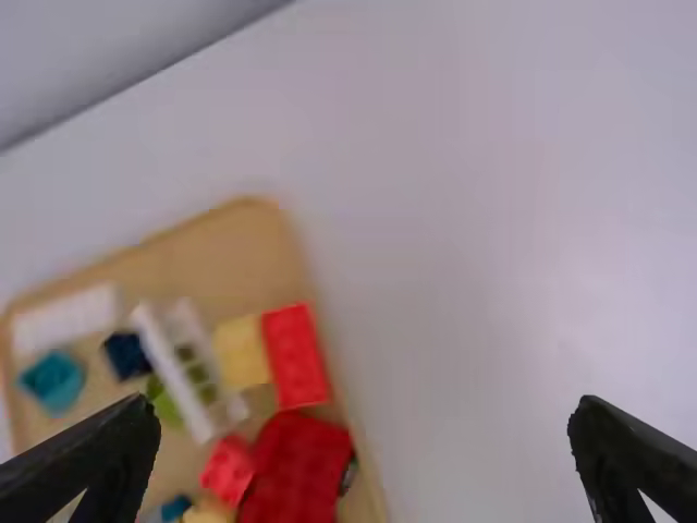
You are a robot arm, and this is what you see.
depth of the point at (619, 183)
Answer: 24.7 cm or so.
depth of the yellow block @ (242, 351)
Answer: 27.5 cm or so.
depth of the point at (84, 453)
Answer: 7.1 cm or so.
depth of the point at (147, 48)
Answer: 32.9 cm or so.
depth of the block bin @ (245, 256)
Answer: 30.1 cm or so.
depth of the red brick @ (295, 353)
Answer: 27.2 cm or so.
